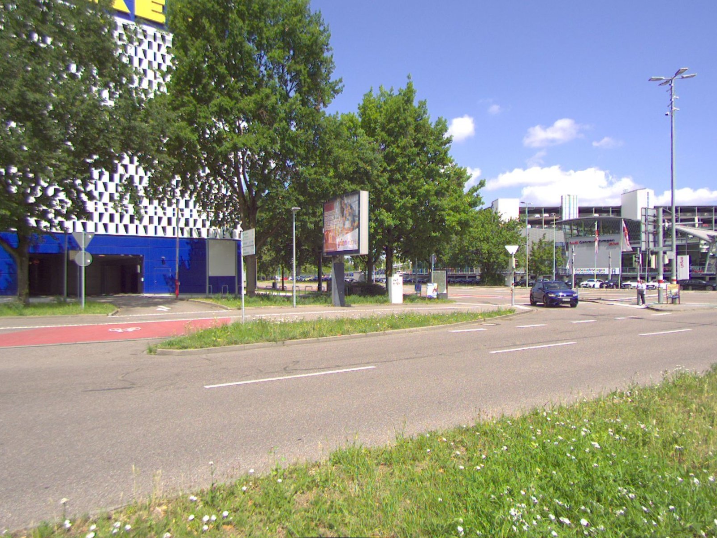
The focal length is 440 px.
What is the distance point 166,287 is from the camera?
35915 mm

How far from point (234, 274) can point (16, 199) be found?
595 inches

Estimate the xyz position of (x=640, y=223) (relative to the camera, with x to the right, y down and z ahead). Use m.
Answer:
(19.23, -2.97, 31.11)

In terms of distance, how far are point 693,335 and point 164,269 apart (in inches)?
1361

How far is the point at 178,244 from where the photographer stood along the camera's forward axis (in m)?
36.5

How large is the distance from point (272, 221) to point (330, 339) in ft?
59.9

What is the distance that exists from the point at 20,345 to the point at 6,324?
4209 mm

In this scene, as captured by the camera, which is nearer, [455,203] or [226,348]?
[226,348]

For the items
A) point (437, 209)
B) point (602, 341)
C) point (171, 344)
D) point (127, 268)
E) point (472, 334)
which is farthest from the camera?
point (127, 268)

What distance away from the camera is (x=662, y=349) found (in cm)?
908

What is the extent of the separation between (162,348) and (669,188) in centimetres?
3238

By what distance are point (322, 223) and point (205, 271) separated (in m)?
12.0

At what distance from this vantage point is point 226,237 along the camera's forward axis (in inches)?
1258

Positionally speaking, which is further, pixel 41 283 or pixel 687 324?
pixel 41 283

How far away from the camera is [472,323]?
14766mm

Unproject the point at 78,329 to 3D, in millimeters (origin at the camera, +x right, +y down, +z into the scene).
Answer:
(-8133, 1694, 12461)

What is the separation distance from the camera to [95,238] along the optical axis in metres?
32.8

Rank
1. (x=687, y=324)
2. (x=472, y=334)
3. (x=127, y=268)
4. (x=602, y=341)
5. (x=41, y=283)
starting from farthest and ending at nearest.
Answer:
(x=127, y=268)
(x=41, y=283)
(x=687, y=324)
(x=472, y=334)
(x=602, y=341)

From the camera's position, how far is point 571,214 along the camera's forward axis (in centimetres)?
8148

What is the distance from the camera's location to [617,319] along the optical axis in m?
16.1

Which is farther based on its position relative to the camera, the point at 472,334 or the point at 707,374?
the point at 472,334

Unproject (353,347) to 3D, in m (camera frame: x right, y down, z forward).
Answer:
(-0.12, 1.63, 9.49)

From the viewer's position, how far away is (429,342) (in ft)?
33.9
